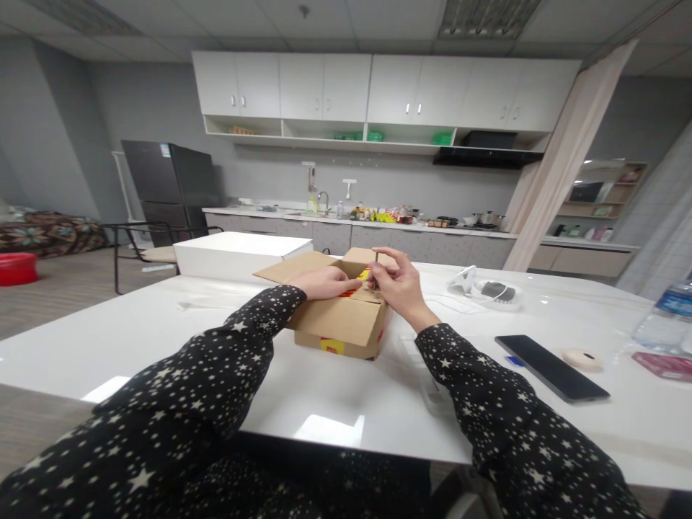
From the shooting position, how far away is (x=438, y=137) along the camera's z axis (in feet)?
6.86

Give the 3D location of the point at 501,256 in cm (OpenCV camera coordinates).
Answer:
(164.6, -4.3, 222.2)

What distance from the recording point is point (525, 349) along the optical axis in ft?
1.34

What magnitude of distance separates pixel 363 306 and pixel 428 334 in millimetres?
101

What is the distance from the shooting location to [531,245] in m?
1.96

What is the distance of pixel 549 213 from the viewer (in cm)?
182.0

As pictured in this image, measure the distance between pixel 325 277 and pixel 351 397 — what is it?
8.82 inches

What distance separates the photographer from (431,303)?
603 mm

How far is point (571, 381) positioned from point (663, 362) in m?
0.24

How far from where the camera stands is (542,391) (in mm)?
319

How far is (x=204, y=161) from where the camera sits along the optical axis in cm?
283.3

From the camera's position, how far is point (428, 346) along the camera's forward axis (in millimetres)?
290

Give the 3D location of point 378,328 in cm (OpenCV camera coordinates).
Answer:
(5.2, 14.5, 34.9)

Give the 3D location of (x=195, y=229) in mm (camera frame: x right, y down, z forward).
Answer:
(-1744, -458, 2883)

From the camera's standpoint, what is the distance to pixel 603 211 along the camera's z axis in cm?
234.0

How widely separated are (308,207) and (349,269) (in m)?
2.56
